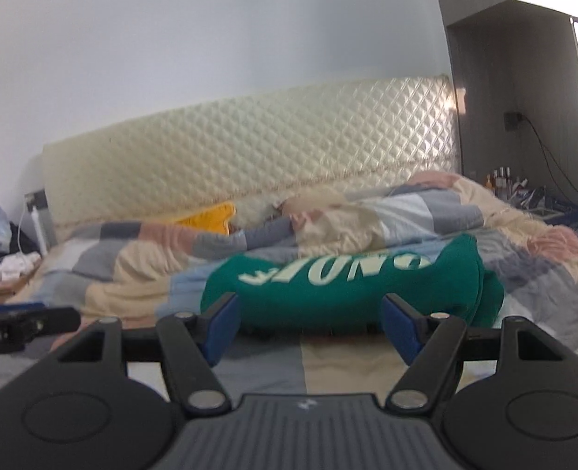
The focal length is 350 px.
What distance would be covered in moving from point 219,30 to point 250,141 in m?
0.557

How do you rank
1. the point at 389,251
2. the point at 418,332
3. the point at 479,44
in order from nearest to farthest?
the point at 418,332
the point at 389,251
the point at 479,44

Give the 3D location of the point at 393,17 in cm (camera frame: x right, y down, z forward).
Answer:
(48.7, -102.8, 136.9)

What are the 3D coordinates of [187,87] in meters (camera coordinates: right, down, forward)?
(-0.446, -0.631, 1.379)

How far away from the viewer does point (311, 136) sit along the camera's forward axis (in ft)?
4.401

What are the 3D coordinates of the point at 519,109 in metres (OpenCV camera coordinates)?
(1.199, -0.644, 1.446)

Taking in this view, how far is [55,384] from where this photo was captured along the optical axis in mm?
56

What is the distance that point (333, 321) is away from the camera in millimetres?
572

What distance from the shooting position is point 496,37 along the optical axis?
1.354m

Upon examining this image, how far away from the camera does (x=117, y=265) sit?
1.010 metres

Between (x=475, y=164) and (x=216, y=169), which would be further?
(x=475, y=164)

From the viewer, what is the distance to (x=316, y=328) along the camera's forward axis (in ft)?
1.942

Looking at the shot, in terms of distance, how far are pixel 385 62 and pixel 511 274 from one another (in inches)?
46.19

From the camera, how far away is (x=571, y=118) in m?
1.126

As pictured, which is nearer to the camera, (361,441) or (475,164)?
(361,441)

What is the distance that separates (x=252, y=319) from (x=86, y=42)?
154.4 cm

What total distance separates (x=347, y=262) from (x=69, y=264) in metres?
0.948

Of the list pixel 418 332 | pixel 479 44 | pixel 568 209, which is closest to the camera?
pixel 418 332

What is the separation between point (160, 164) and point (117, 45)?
65.1cm

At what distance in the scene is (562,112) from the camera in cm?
116.7

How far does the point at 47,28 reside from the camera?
48.21 inches

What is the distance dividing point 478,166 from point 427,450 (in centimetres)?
176.8
